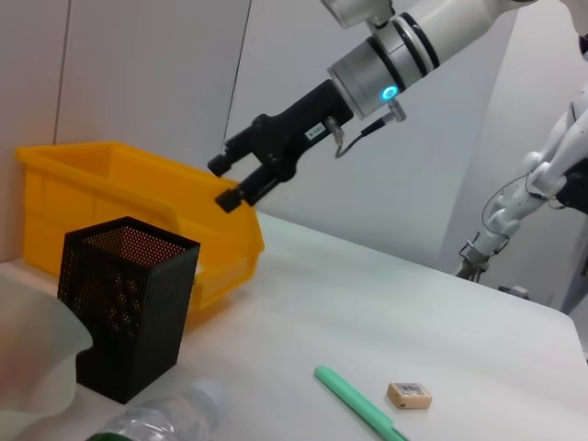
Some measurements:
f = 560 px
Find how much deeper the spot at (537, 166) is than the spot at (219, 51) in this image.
Approximately 4.2 feet

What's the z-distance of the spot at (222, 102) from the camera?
Approximately 3.0 feet

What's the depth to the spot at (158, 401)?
Approximately 1.1 feet

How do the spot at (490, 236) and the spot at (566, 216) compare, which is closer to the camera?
The spot at (490, 236)

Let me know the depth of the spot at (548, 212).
Approximately 8.2 feet

